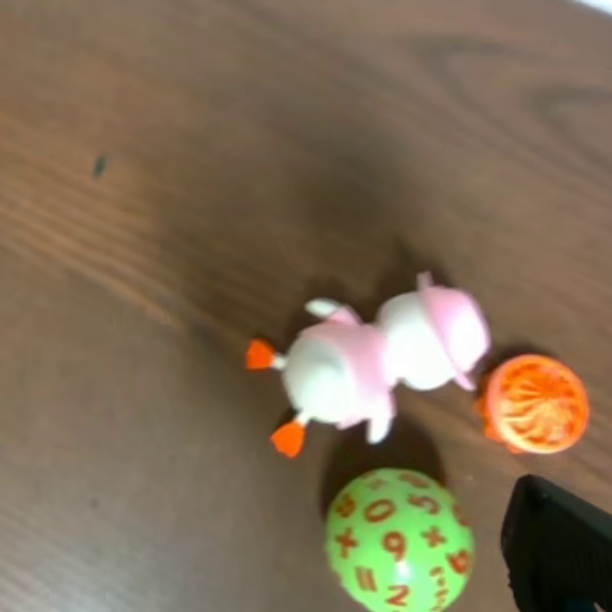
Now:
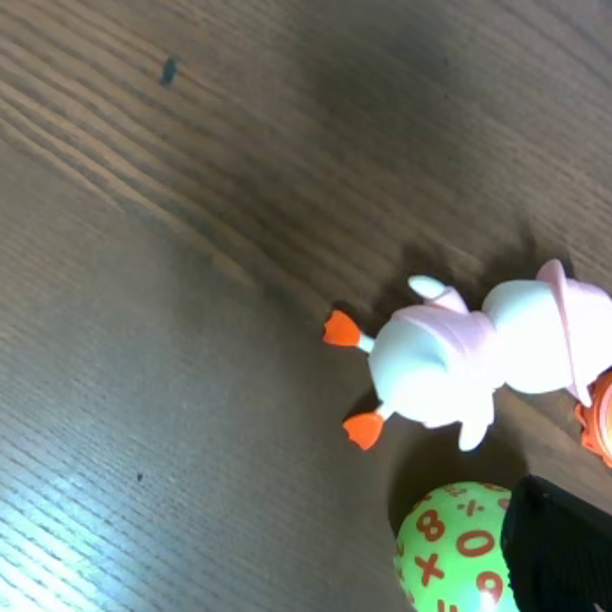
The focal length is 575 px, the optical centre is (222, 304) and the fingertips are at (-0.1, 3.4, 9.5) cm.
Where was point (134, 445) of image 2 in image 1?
[88, 476]
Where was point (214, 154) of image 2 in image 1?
[141, 226]
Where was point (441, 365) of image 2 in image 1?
[340, 370]
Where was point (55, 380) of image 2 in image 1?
[17, 426]
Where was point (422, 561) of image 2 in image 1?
[340, 537]
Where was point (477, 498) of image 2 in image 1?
[382, 476]
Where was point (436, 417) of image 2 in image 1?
[346, 417]
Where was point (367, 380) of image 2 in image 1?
[283, 393]
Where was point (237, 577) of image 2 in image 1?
[187, 590]
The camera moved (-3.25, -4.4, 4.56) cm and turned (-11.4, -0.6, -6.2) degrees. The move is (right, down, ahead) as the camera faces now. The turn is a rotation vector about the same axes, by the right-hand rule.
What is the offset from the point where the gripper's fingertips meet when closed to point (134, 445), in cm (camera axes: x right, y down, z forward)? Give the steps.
In image 1: (88, 476)
Lens distortion: small
Corrected for the turn = (88, 476) rotated by (11.4, 0.6, 6.2) degrees = (88, 342)
Parallax in y = 342 − 445 = -103 px
Pixels from centre = 342 − 304 = 38 px
Depth = (focal length × move down − pixels from centre × move ahead) ÷ parallax = (575 × (-4.4) − 38 × 4.56) ÷ (-103) = (-2530 − 173.28) ÷ (-103) = -2703.28 ÷ (-103) = 26.2 cm
Right of the camera = (x − centre x) × depth ÷ focal length = (134 − 222) × 26.2 ÷ 575 = -4.0 cm
Down from the camera = (y − centre y) × depth ÷ focal length = (445 − 304) × 26.2 ÷ 575 = 6.4 cm
Offset = (right, down, depth) − fingertips = (-4.0, 6.4, 26.2) − (-0.1, 3.4, 9.5) = (-3.9, 3.0, 16.7) cm
Would closing now pinch that exact spot? no
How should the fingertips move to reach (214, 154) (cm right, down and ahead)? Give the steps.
In image 1: (141, 226)
Lens distortion: small
Corrected for the turn = (141, 226) rotated by (11.4, 0.6, 6.2) degrees = (159, 96)
Parallax in y = 96 − 154 = -58 px
Pixels from centre = 96 − 304 = -208 px
Depth = (focal length × move down − pixels from centre × move ahead) ÷ parallax = (575 × (-4.4) − (-208) × 4.56) ÷ (-58) = (-2530 − (-948.48)) ÷ (-58) = -1581.52 ÷ (-58) = 27.3 cm
Right of the camera = (x − centre x) × depth ÷ focal length = (214 − 222) × 27.3 ÷ 575 = -0.4 cm
Down from the camera = (y − centre y) × depth ÷ focal length = (154 − 304) × 27.3 ÷ 575 = -7.1 cm
Offset = (right, down, depth) − fingertips = (-0.4, -7.1, 27.3) − (-0.1, 3.4, 9.5) = (-0.3, -10.5, 17.8) cm
Would closing now pinch that exact spot? no
